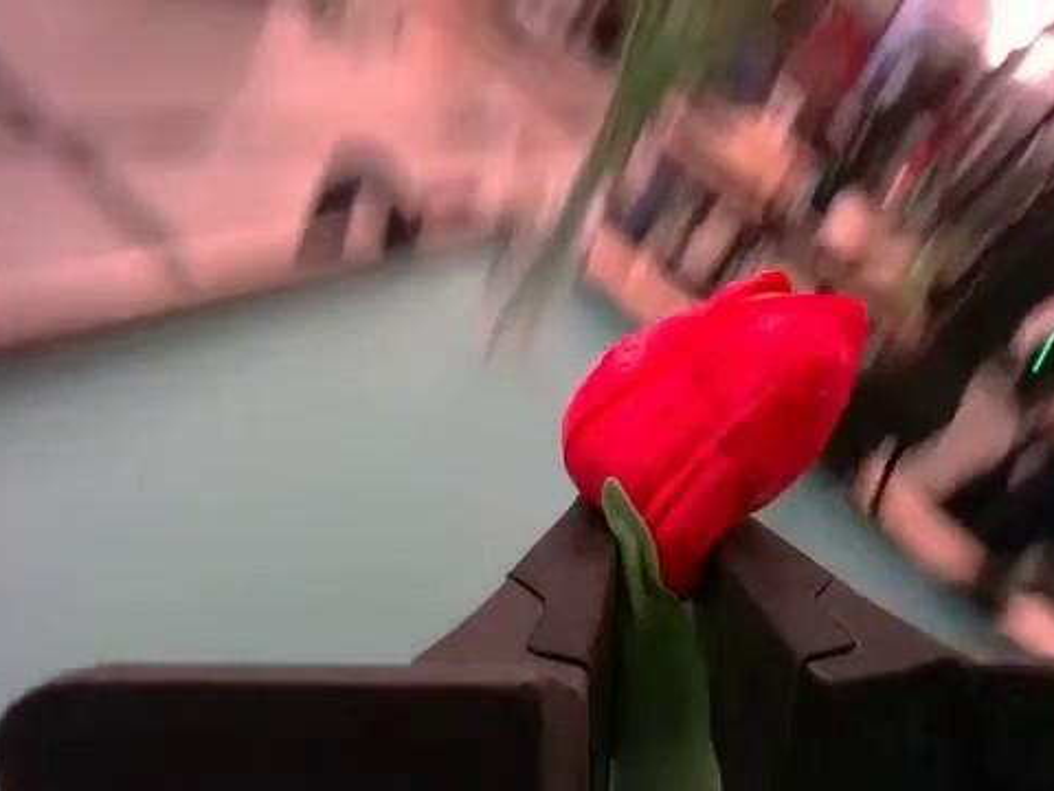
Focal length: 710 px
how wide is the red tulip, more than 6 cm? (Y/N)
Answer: N.
